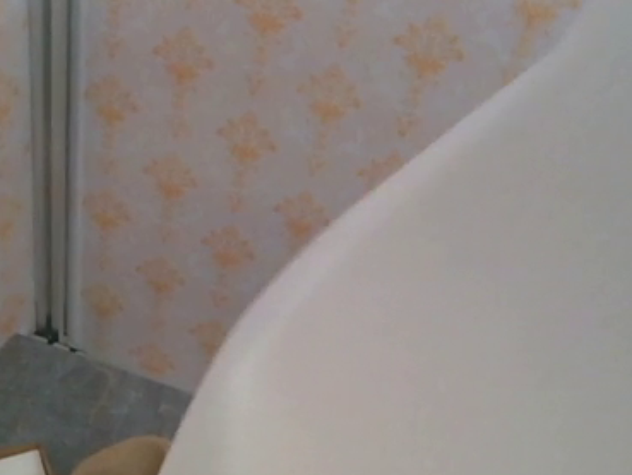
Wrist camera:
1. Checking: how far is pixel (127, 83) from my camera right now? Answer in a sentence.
Pixel (127, 83) appears at a camera distance of 654 mm.
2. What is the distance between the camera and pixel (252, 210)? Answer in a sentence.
Pixel (252, 210) appears at a camera distance of 684 mm.
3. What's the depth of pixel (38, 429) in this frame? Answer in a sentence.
From the viewpoint of this photo, pixel (38, 429) is 642 mm away.
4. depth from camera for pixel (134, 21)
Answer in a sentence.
Pixel (134, 21) has a depth from the camera of 625 mm.
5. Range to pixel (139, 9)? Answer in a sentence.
The estimated depth of pixel (139, 9) from the camera is 618 mm.
